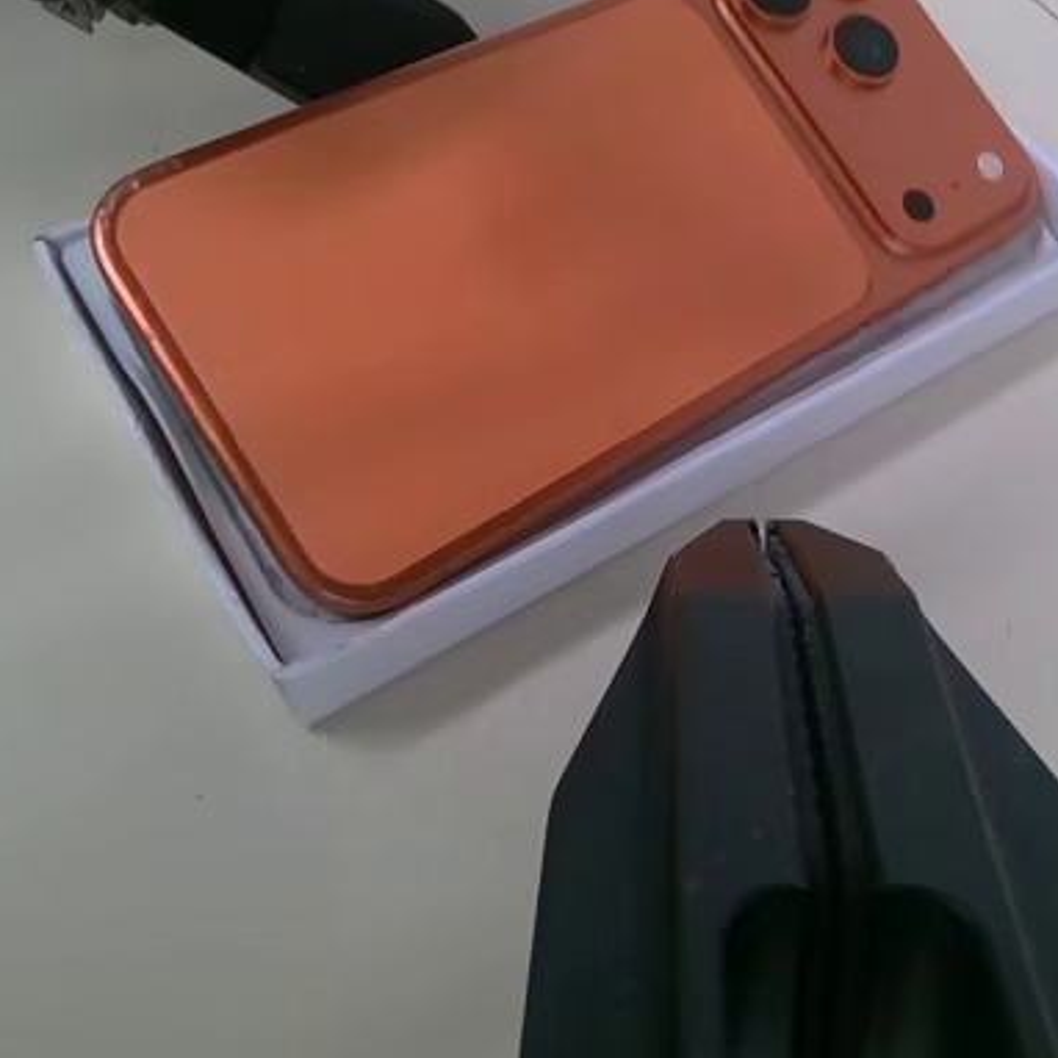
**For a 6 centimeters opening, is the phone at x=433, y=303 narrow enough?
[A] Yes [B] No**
B

